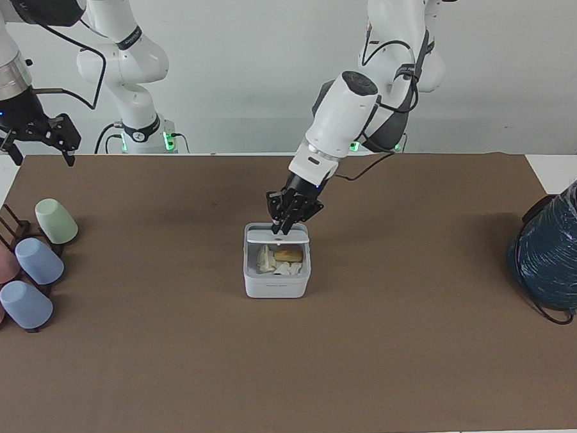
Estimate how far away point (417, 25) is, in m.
0.744
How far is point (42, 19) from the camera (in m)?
0.552
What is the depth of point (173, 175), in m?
1.182
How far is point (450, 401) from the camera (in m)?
0.822
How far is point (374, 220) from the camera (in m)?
1.101
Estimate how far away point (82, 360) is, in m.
0.857
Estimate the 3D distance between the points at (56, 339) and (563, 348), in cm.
115.5
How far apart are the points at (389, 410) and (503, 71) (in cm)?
165.8
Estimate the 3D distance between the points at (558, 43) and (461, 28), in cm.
45.6
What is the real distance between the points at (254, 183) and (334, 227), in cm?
27.4
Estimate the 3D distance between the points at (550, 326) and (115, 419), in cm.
99.6
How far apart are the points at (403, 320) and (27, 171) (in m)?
1.136
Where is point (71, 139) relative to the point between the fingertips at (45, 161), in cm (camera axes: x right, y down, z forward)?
7.5, -2.7, -5.6
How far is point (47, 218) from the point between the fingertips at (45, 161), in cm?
27.9
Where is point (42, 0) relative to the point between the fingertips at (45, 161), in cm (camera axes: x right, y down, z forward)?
10.7, -17.9, -19.8
